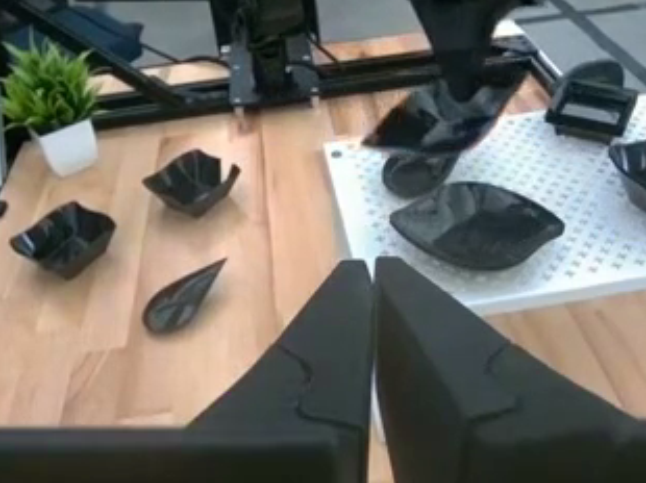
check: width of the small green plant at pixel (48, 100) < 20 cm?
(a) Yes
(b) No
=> a
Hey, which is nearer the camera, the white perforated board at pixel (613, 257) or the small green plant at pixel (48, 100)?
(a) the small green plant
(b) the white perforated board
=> b
